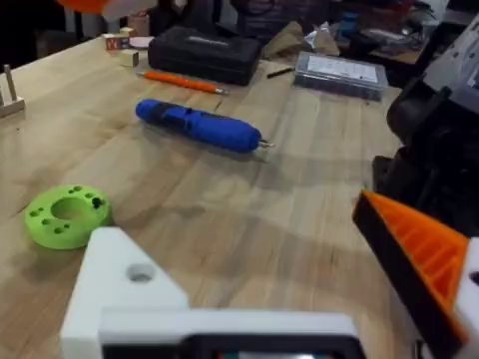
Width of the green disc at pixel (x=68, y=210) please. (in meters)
approx. 0.086 meters
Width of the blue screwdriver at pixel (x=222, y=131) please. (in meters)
approx. 0.044 meters
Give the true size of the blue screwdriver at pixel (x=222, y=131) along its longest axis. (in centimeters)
approx. 22.5 centimeters
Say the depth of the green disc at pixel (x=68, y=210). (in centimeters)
approx. 40.6 centimeters
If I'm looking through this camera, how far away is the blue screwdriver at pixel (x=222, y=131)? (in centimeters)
approx. 53.1 centimeters
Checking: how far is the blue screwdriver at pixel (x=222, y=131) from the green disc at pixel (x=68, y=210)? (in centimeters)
approx. 24.6 centimeters
